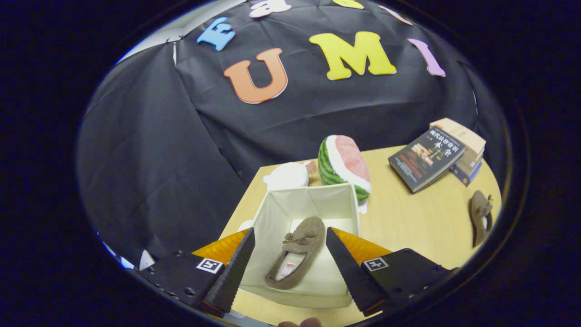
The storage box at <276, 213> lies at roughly 344 mm from the camera.
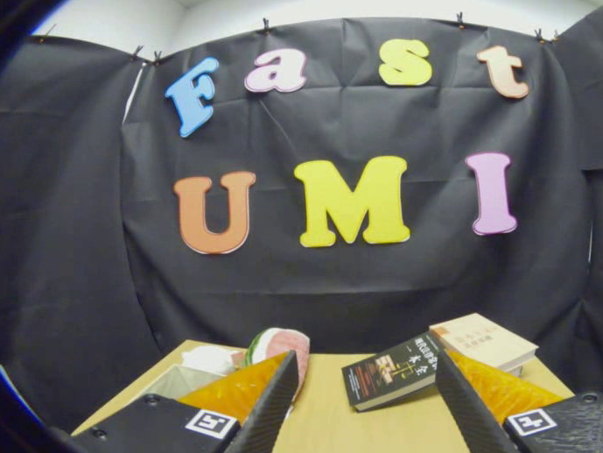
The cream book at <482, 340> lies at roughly 499 mm from the camera.
